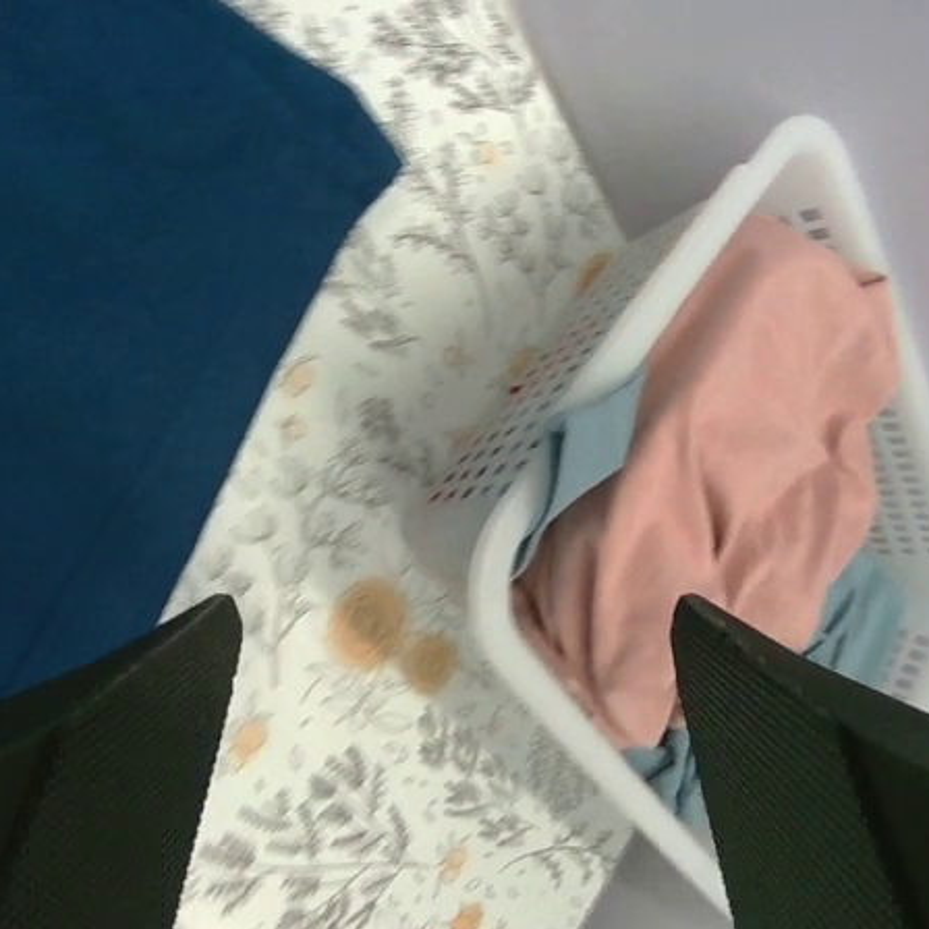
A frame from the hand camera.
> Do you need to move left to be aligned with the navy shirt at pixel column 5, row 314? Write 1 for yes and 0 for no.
1
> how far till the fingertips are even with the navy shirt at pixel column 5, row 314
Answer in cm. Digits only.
12.1
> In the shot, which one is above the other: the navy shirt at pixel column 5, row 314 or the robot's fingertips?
the navy shirt at pixel column 5, row 314
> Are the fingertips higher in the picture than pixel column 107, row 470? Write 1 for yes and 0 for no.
0
